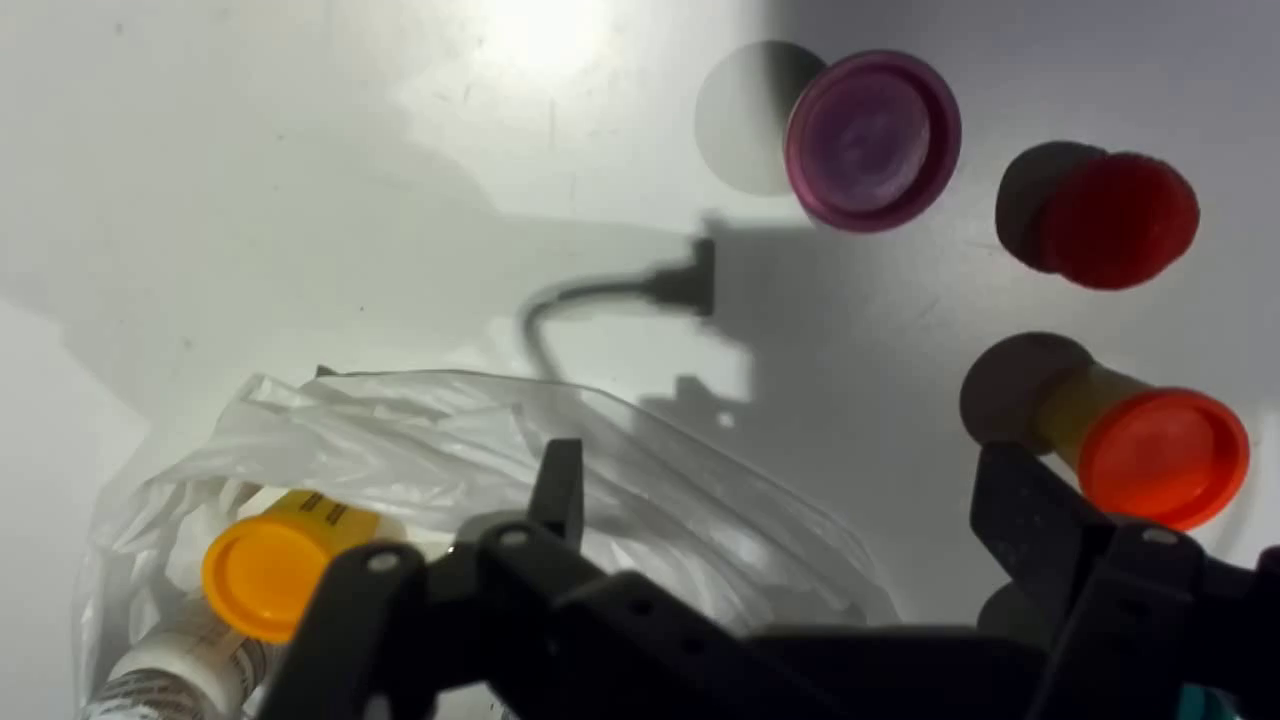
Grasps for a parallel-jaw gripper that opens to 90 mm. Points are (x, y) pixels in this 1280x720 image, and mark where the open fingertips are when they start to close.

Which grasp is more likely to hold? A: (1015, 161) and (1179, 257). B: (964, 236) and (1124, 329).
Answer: A

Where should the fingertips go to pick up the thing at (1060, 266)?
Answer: [[986, 266], [1211, 167]]

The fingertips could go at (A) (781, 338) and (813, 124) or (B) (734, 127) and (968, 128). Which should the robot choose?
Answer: B

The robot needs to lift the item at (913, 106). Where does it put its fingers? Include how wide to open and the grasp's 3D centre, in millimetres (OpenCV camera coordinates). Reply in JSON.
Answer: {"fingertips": [[834, 253], [867, 20]], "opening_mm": 74, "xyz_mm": [68, -73, 242]}

